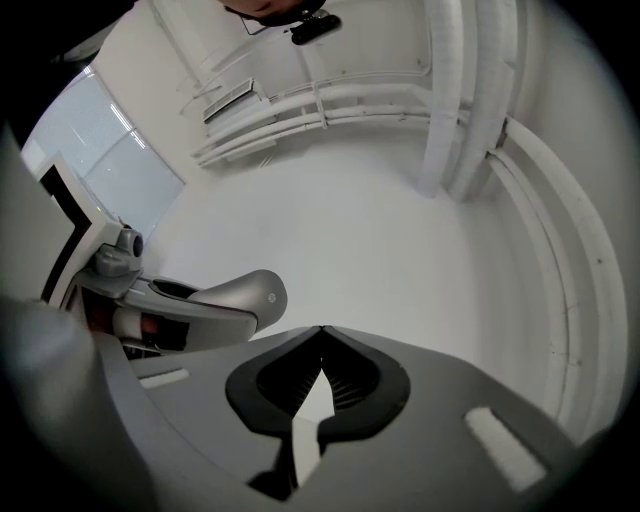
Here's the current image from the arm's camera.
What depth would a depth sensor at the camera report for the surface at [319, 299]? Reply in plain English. About 703 mm from the camera.
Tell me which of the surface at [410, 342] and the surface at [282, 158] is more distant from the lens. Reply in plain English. The surface at [282, 158], I'd say.
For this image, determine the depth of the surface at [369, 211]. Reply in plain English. The depth is 870 mm.
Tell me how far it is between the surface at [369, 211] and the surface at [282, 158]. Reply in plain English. 1327 mm
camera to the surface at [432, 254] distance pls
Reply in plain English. It's 651 mm away.
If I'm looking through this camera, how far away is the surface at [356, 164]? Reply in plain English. 1135 mm, roughly.
